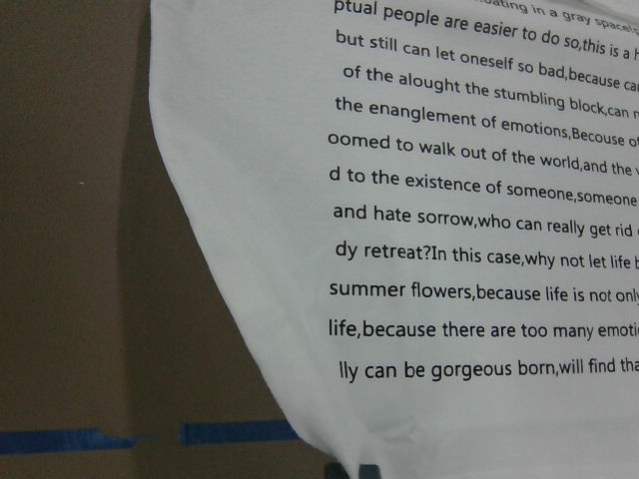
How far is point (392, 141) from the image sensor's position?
0.941 ft

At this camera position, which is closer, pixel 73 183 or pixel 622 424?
pixel 73 183

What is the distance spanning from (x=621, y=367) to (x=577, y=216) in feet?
0.331

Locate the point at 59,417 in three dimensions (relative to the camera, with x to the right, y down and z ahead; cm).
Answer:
(-12.3, 8.3, 21.8)

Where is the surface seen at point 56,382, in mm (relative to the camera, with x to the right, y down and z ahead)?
(-125, 67, 220)

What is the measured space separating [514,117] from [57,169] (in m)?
0.280

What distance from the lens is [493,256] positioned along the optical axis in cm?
28.9

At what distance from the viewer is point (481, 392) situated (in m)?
0.268

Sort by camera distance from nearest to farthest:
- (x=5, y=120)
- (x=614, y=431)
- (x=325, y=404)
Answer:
(x=325, y=404), (x=5, y=120), (x=614, y=431)

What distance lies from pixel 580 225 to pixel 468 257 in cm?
8.9

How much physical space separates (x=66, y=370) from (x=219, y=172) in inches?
4.91

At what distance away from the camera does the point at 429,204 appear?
285 millimetres

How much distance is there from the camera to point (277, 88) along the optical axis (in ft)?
0.900

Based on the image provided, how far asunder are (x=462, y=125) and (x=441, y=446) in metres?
0.196

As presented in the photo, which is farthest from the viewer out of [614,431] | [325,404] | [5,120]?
[614,431]

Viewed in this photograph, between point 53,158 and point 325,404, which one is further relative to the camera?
point 53,158

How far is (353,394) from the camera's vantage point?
25.1cm

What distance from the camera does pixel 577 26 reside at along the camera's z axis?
338mm

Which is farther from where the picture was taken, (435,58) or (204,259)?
(435,58)

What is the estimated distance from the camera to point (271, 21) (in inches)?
11.05

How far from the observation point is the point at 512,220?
297 millimetres

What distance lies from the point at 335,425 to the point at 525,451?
13.2 cm

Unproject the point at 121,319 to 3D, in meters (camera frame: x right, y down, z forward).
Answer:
(-0.099, 0.039, 0.232)
